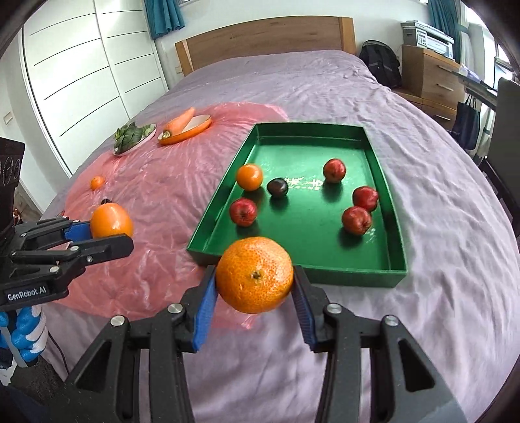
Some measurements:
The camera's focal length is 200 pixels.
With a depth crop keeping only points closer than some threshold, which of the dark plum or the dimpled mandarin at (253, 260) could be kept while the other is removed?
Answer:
The dimpled mandarin.
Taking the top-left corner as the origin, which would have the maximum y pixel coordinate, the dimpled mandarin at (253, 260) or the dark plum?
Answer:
The dimpled mandarin.
